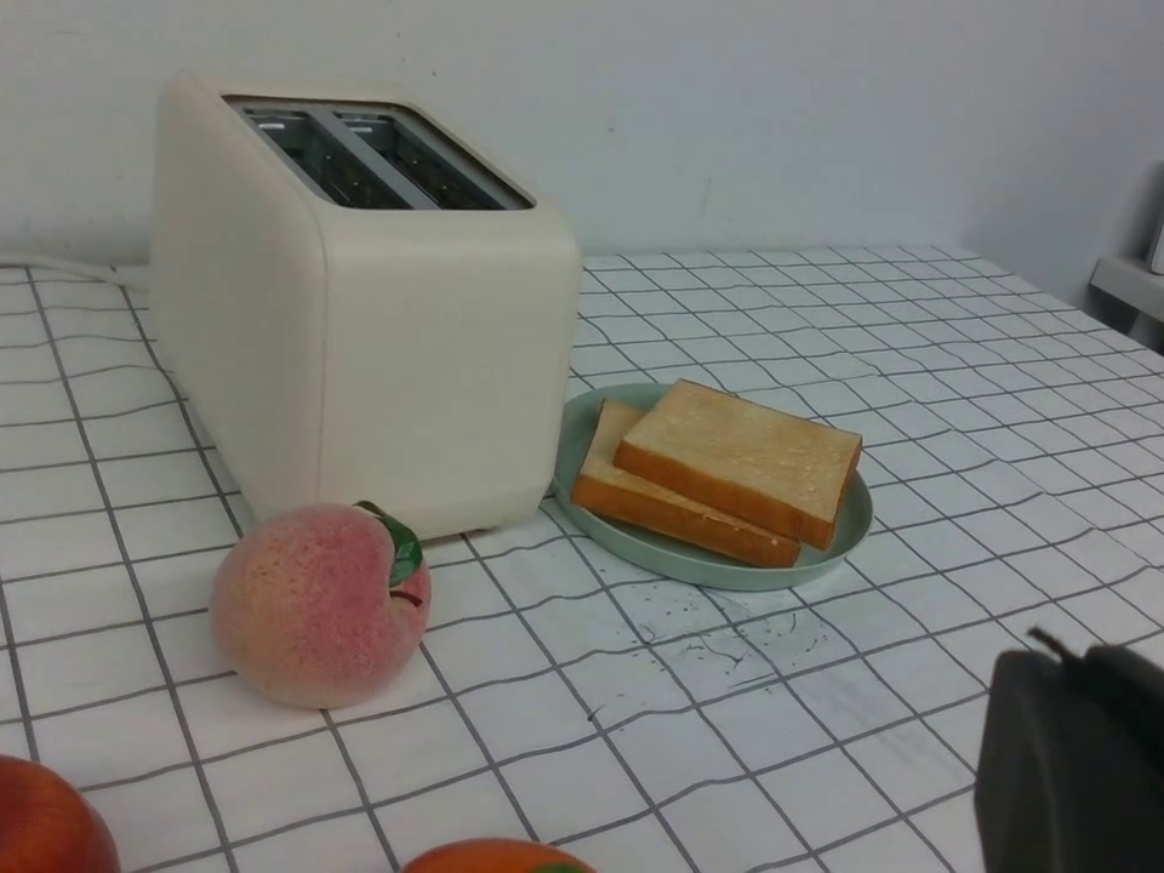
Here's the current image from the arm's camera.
From the camera, how far is the peach?
Answer:
38.3cm
What would you say the width of the peach is?
Answer:
7.9cm
Which one is deeper in the image, the cream bread machine or the mint-green plate?
Answer:
the mint-green plate
Distance from the mint-green plate located at column 696, row 560 to the cream bread machine located at column 369, row 327?
Answer:
21.4cm
